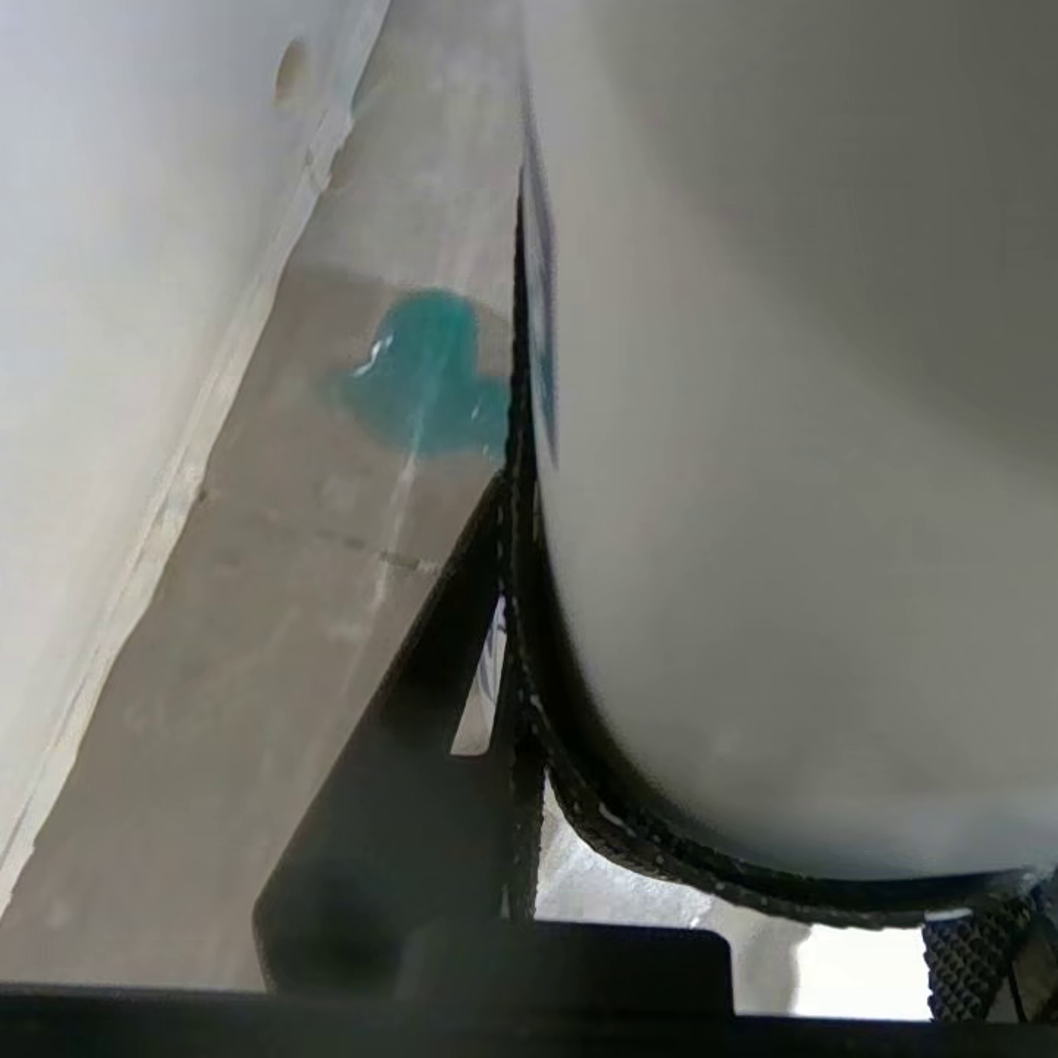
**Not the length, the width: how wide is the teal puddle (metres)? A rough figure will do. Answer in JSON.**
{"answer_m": 0.04}

